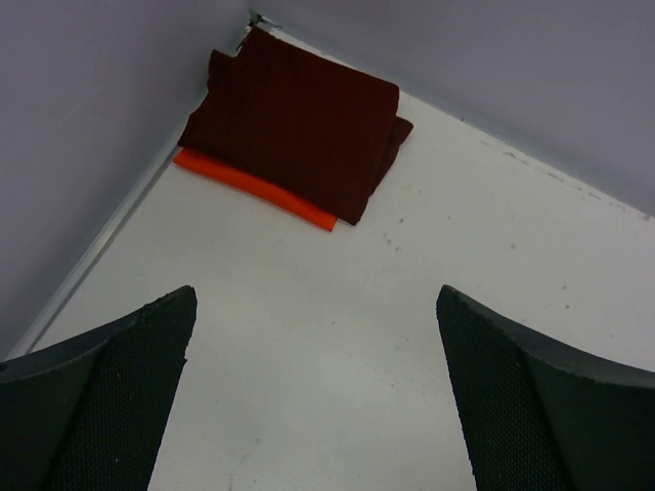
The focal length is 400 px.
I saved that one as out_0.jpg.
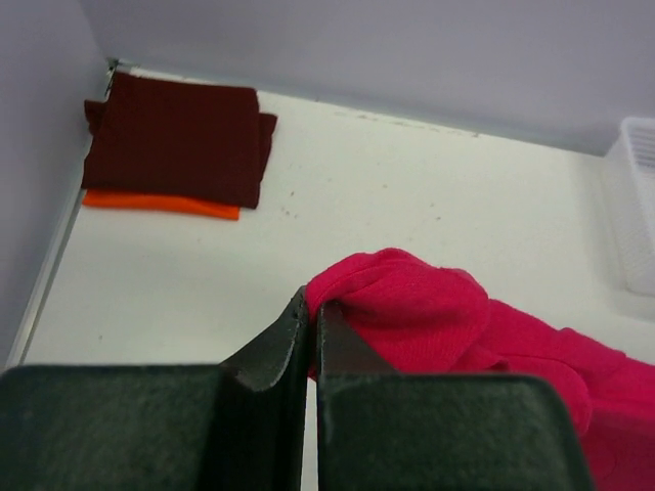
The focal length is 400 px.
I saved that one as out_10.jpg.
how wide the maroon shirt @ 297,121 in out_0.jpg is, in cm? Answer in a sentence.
The true width of the maroon shirt @ 297,121 in out_0.jpg is 27.7cm.
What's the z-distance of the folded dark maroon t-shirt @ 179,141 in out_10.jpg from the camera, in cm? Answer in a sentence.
The range from the camera to the folded dark maroon t-shirt @ 179,141 in out_10.jpg is 61.2cm.
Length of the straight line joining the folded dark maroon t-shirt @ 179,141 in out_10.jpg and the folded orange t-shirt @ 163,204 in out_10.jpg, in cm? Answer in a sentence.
The distance of the folded dark maroon t-shirt @ 179,141 in out_10.jpg from the folded orange t-shirt @ 163,204 in out_10.jpg is about 10.3cm.
